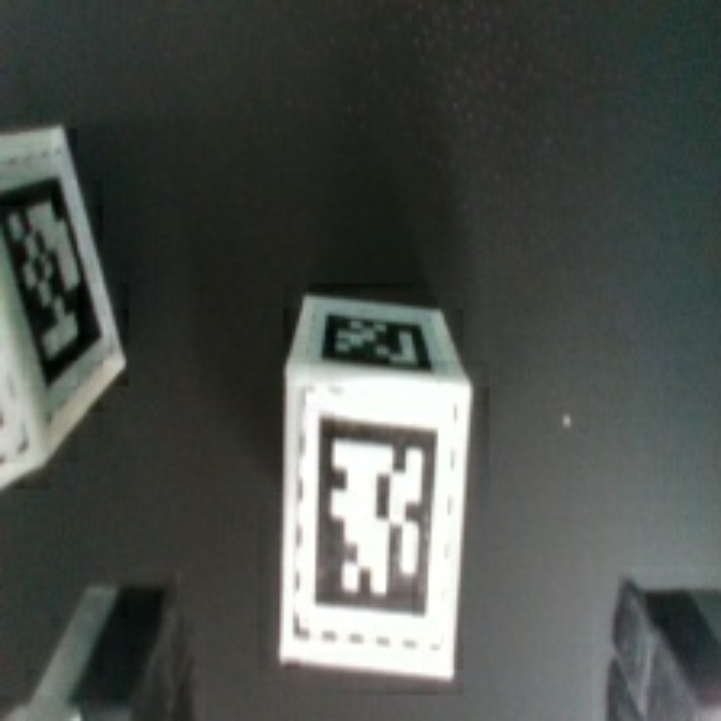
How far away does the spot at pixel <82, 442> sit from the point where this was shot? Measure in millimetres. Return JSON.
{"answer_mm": 115}
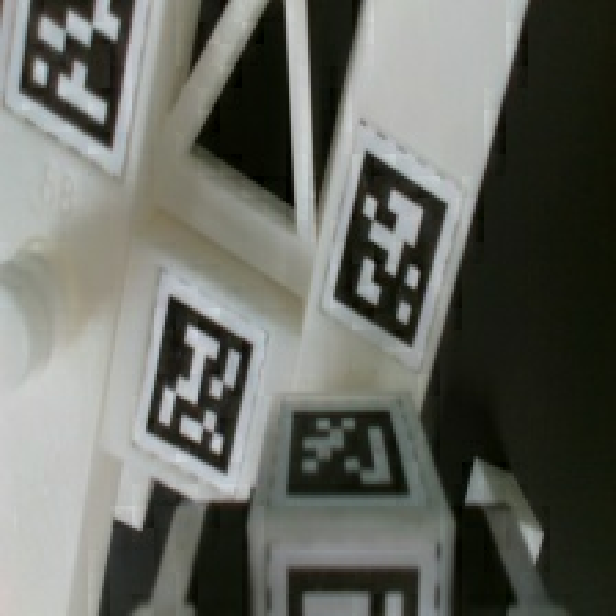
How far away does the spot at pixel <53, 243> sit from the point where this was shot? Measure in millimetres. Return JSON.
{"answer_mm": 93}
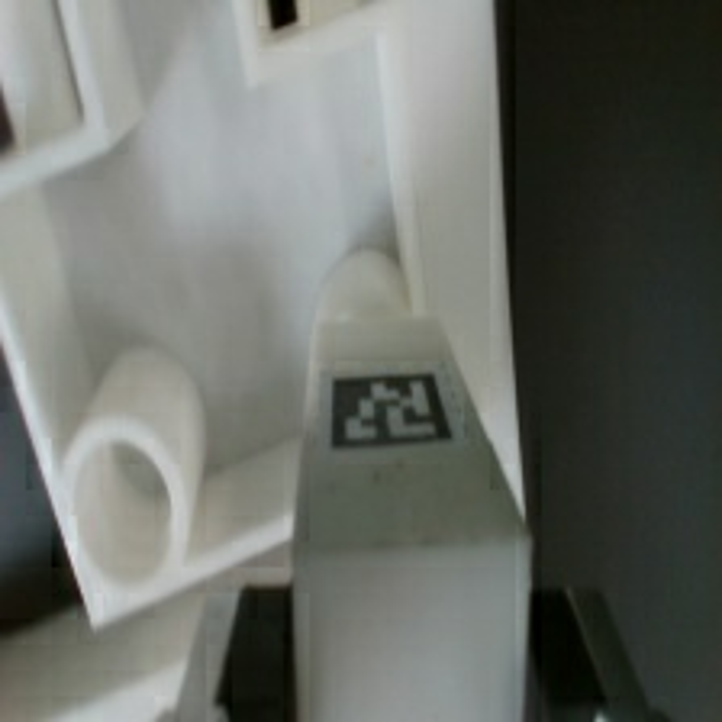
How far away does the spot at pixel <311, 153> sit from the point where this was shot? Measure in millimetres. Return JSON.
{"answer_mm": 142}
